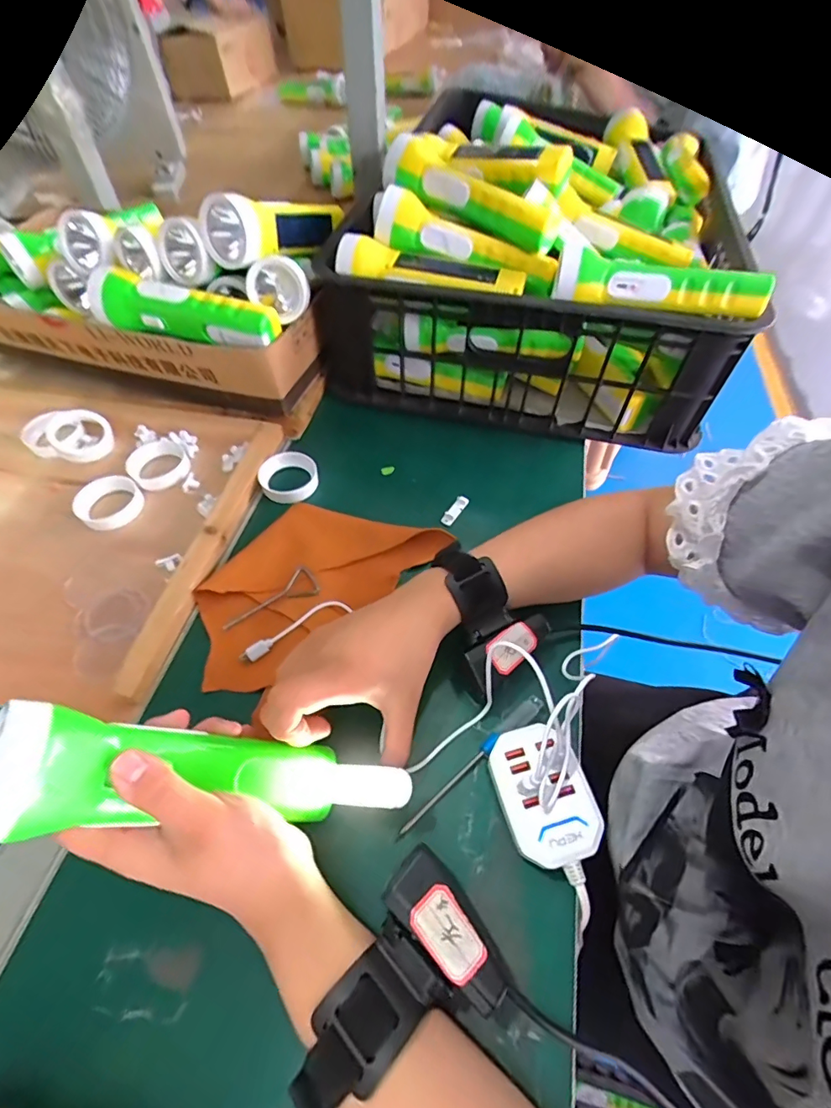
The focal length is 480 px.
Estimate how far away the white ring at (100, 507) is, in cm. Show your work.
Edge pixels: (71, 503), (144, 503)
Physical size across the view ~ 6.7 cm
Size in pixels = 144 - 71 = 73 px
Distance = focal length * physical size / size in pixels = 480 * 6.7 / 73 = 44.1 cm
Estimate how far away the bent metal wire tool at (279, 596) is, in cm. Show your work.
Edge pixels: (221, 629), (320, 589)
Physical size across the view ~ 8.5 cm
Size in pixels = sqrt((320 - 221)**2 + (629 - 589)**2) = 107 px
Distance = focal length * physical size / size in pixels = 480 * 8.5 / 107 = 38.1 cm
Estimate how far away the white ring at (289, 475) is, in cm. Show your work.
Edge pixels: (257, 478), (319, 478)
Physical size across the view ~ 5.9 cm
Size in pixels = 319 - 257 = 62 px
Distance = focal length * physical size / size in pixels = 480 * 5.9 / 62 = 45.7 cm
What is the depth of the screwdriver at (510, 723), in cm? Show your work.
Edge pixels: (398, 838), (539, 698)
Physical size across the view ~ 13.0 cm
Size in pixels = sqrt((539 - 398)**2 + (838 - 698)**2) = 199 px
Distance = focal length * physical size / size in pixels = 480 * 13.0 / 199 = 31.4 cm
